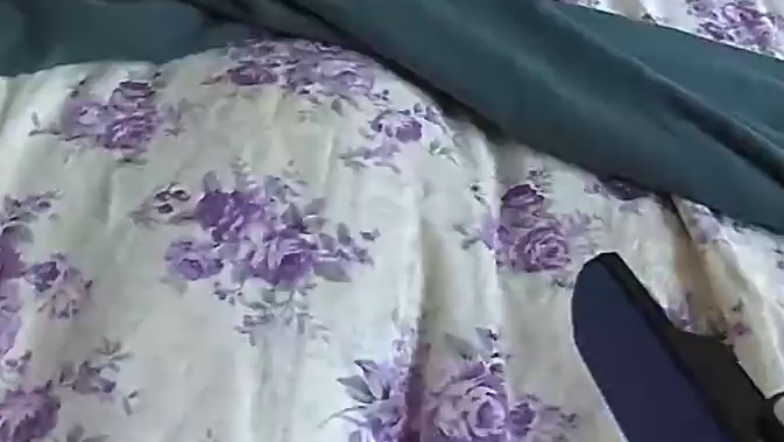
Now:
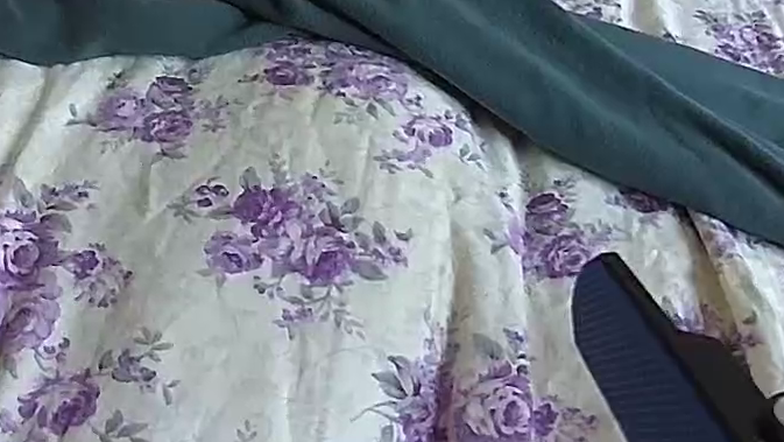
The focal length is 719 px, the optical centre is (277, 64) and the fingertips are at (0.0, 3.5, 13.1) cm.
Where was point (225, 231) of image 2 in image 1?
[186, 237]
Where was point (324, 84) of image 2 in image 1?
[288, 82]
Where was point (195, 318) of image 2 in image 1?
[156, 327]
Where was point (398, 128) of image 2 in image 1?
[365, 125]
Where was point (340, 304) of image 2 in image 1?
[304, 308]
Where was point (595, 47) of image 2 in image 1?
[568, 33]
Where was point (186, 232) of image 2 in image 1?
[147, 239]
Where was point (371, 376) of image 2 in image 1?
[337, 380]
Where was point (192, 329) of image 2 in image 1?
[153, 338]
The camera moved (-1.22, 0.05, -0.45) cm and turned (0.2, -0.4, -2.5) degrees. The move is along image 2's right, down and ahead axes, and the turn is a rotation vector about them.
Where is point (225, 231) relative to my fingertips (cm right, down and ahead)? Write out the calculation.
In image 1: (186, 237)
Lens distortion: small
With the camera's turn undone = (186, 237) rotated by (-0.2, 0.4, 2.5) degrees = (184, 235)
Shift in x = 184 - 225 = -41 px
Pixels from centre = 184 - 277 = -93 px
Depth = (focal length * move right - pixels from centre * move ahead) / shift = (719 * (-1.22) - (-93) * (-0.45)) / (-41) = (-877.18 - 41.85) / (-41) = -919.03 / (-41) = 22.4 cm
Right of the camera = (x - centre x) * depth / focal length = (225 - 277) * 22.4 / 719 = -1.6 cm
Down from the camera = (y - centre y) * depth / focal length = (231 - 64) * 22.4 / 719 = 5.2 cm
Offset = (right, down, depth) - fingertips = (-1.6, 5.2, 22.4) - (0.0, 3.5, 13.1) = (-1.6, 1.7, 9.3) cm
Between the fingers? no
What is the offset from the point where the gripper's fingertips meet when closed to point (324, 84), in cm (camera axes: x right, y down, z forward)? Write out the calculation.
In image 1: (288, 82)
Lens distortion: small
With the camera's turn undone = (288, 82) rotated by (-0.2, 0.4, 2.5) degrees = (292, 85)
Shift in x = 292 - 324 = -32 px
Pixels from centre = 292 - 277 = 15 px
Depth = (focal length * move right - pixels from centre * move ahead) / shift = (719 * (-1.22) - 15 * (-0.45)) / (-32) = (-877.18 - (-6.75)) / (-32) = -870.43 / (-32) = 27.2 cm
Right of the camera = (x - centre x) * depth / focal length = (324 - 277) * 27.2 / 719 = 1.8 cm
Down from the camera = (y - centre y) * depth / focal length = (84 - 64) * 27.2 / 719 = 0.8 cm
Offset = (right, down, depth) - fingertips = (1.8, 0.8, 27.2) - (0.0, 3.5, 13.1) = (1.8, -2.7, 14.1) cm
Between the fingers? no
